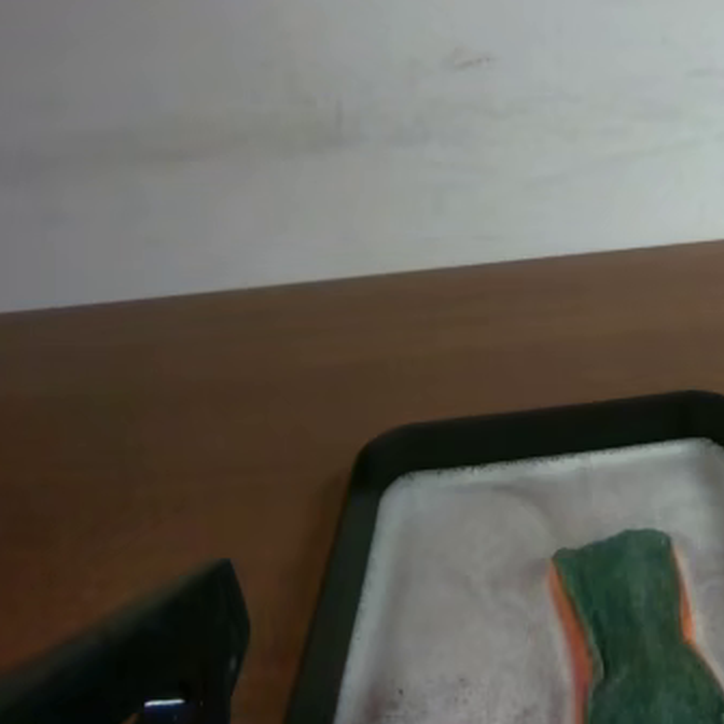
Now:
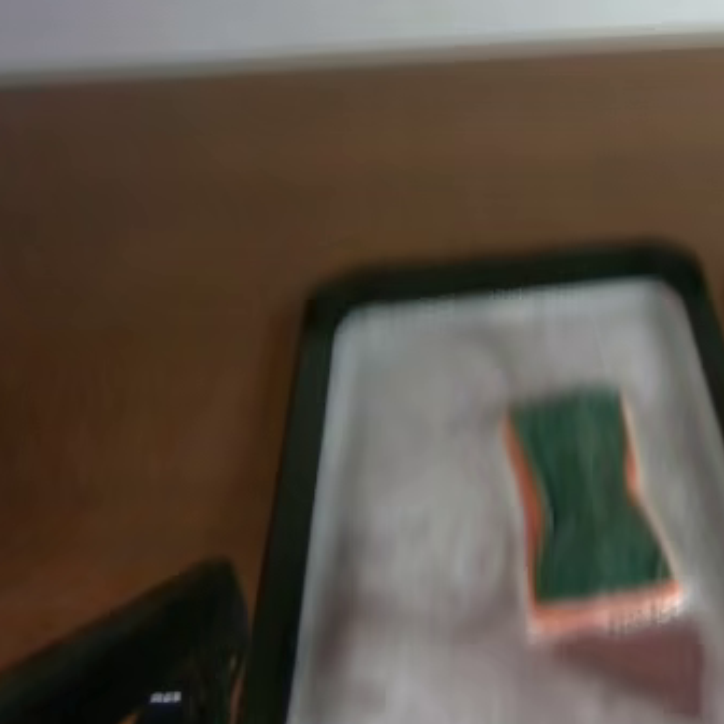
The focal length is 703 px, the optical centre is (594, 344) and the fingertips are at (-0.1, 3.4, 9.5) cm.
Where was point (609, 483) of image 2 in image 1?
[664, 629]
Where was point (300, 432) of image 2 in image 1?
[338, 588]
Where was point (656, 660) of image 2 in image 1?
out of view
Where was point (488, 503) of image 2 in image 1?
[532, 656]
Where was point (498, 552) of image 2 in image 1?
[543, 707]
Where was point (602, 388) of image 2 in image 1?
[652, 536]
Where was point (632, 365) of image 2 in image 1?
[683, 515]
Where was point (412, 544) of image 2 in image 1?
[449, 702]
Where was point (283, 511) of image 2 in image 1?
[313, 668]
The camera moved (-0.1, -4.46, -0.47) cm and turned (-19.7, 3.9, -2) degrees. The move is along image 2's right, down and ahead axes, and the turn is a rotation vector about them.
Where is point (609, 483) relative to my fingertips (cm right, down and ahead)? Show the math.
Same point in image 1: (664, 629)
Lens distortion: small
Without the rotation = (664, 629) rotated by (19.7, -3.9, 2) degrees = (607, 374)
Shift in y = 374 - 483 = -109 px
Pixels from centre = 374 - 344 = 30 px
Depth = (focal length * move down - pixels from centre * move ahead) / shift = (703 * (-4.46) - 30 * (-0.47)) / (-109) = (-3135.38 - (-14.1)) / (-109) = -3121.28 / (-109) = 28.6 cm
Right of the camera = (x - centre x) * depth / focal length = (609 - 594) * 28.6 / 703 = 0.6 cm
Down from the camera = (y - centre y) * depth / focal length = (483 - 344) * 28.6 / 703 = 5.7 cm
From the fingertips = (right, down, depth) - fingertips = (0.6, 5.7, 28.6) - (-0.1, 3.4, 9.5) = (0.7, 2.3, 19.1) cm
Between the fingers? no
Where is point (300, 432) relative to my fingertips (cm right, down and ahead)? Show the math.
Same point in image 1: (338, 588)
Lens distortion: small
Without the rotation = (338, 588) rotated by (19.7, -3.9, 2) degrees = (294, 331)
Shift in y = 331 - 432 = -101 px
Pixels from centre = 331 - 344 = -13 px
Depth = (focal length * move down - pixels from centre * move ahead) / shift = (703 * (-4.46) - (-13) * (-0.47)) / (-101) = (-3135.38 - 6.11) / (-101) = -3141.49 / (-101) = 31.1 cm
Right of the camera = (x - centre x) * depth / focal length = (300 - 594) * 31.1 / 703 = -13.0 cm
Down from the camera = (y - centre y) * depth / focal length = (432 - 344) * 31.1 / 703 = 3.9 cm
From the fingertips = (right, down, depth) - fingertips = (-13.0, 3.9, 31.1) - (-0.1, 3.4, 9.5) = (-12.9, 0.5, 21.6) cm
Between the fingers? no
